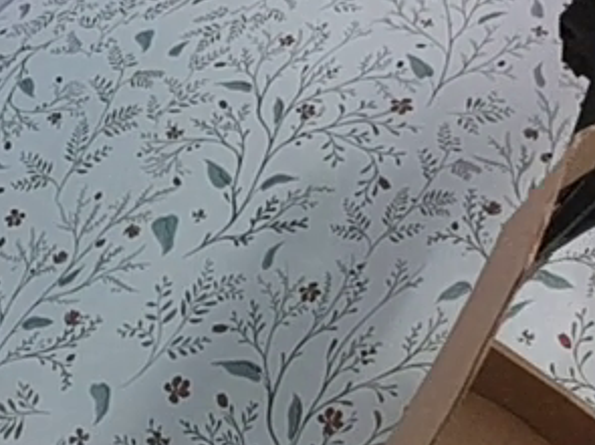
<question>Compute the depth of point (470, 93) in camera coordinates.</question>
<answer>0.538m</answer>
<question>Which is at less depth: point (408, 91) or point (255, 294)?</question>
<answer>point (255, 294)</answer>
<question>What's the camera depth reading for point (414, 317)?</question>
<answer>0.429m</answer>
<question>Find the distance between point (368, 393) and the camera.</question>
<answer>0.401m</answer>
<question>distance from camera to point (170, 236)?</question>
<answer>0.479m</answer>
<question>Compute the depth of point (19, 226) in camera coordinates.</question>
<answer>0.494m</answer>
